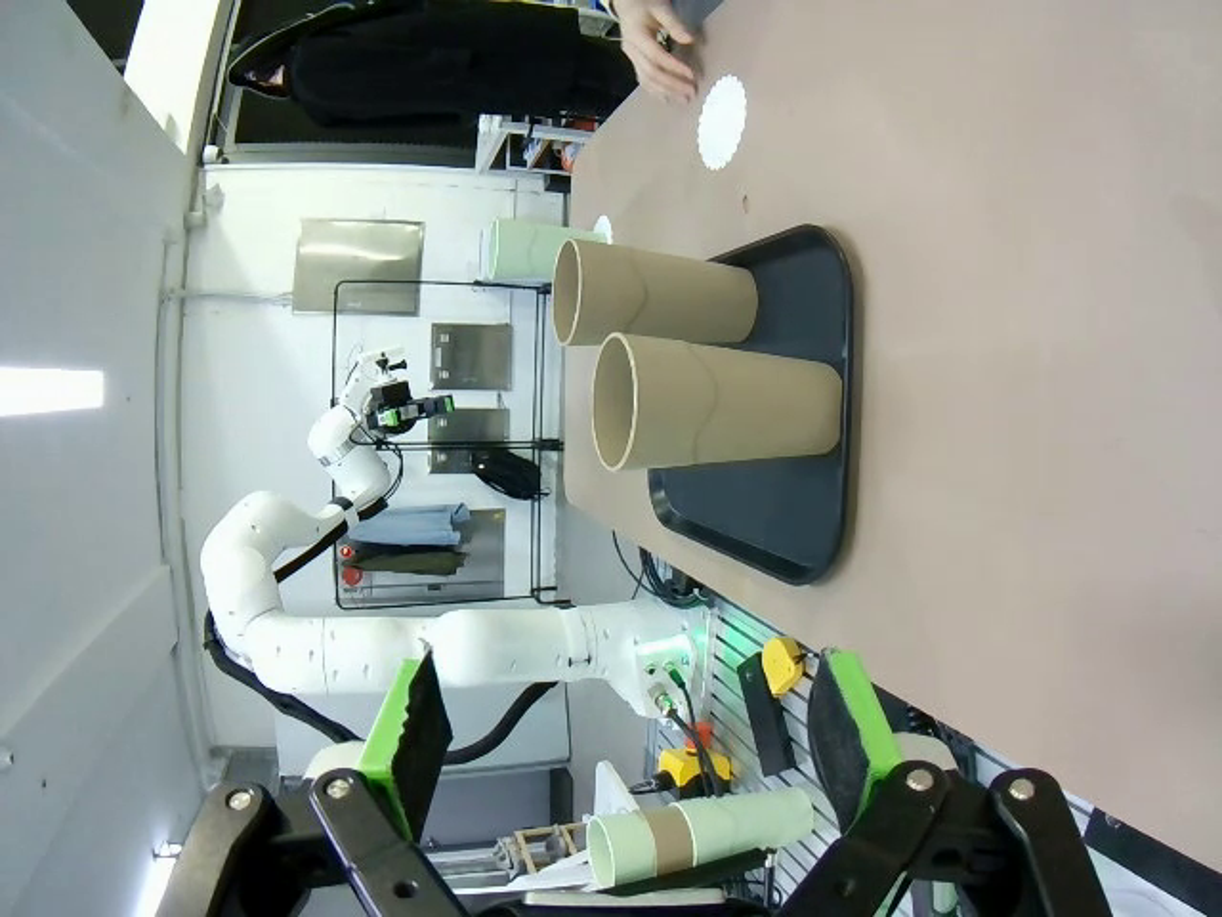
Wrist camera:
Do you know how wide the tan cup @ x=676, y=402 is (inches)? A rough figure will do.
3 inches.
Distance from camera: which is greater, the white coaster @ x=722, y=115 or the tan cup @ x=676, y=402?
The white coaster.
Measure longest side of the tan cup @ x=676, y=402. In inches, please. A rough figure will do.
7 inches.
